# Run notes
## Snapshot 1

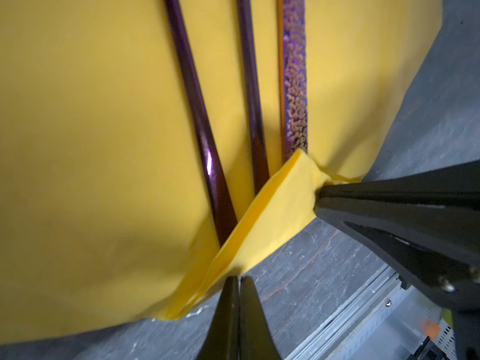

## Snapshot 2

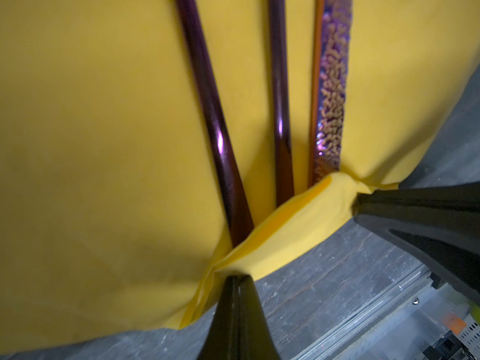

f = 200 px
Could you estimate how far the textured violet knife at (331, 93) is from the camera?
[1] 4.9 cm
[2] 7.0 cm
2

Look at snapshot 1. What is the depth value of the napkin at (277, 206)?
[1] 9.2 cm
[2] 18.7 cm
1

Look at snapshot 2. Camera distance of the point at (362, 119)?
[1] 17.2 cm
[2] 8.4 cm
2

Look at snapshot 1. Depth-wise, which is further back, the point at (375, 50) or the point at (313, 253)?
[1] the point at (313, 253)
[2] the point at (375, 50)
1

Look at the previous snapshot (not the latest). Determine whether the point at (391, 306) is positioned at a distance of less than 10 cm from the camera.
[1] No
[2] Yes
1

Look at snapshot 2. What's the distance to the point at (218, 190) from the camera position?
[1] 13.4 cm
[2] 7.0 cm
2

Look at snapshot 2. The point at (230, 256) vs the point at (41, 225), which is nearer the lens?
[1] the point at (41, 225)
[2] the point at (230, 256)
1

